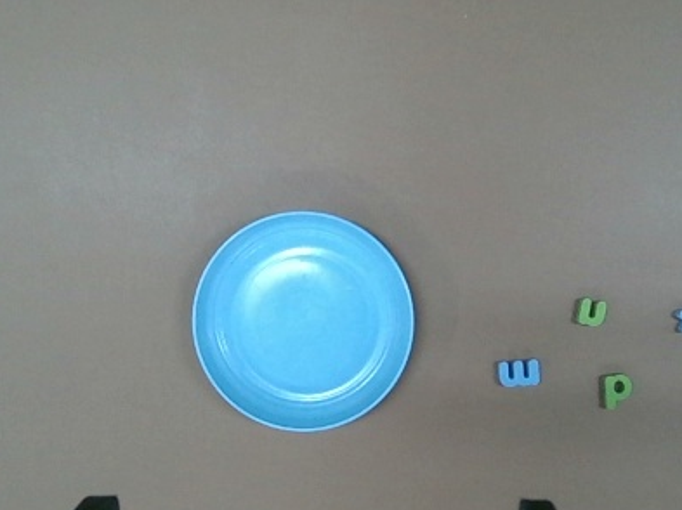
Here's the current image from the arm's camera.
Q1. Would a 100 millimeters slot accommodate the blue plate widthwise?
A1. No

